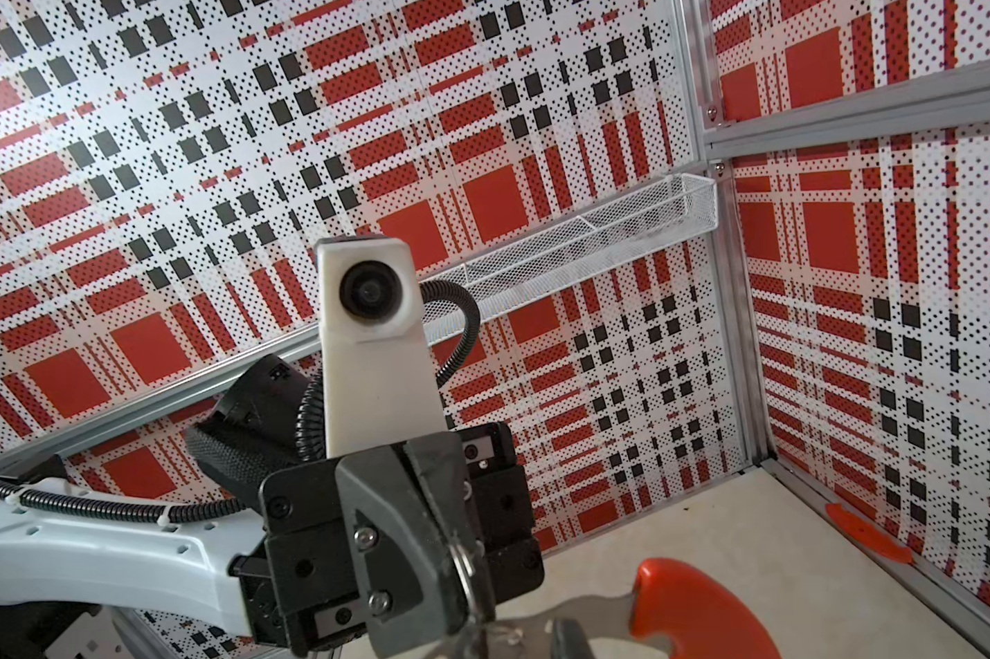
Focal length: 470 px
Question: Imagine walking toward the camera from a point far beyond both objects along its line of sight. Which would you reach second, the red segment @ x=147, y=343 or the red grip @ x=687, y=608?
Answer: The red grip.

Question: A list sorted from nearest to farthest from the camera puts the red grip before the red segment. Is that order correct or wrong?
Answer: Correct.

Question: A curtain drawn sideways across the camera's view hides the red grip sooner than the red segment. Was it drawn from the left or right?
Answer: Right.

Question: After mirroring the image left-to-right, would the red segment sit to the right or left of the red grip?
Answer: Right.

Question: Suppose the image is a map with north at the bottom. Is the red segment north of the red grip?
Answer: No.

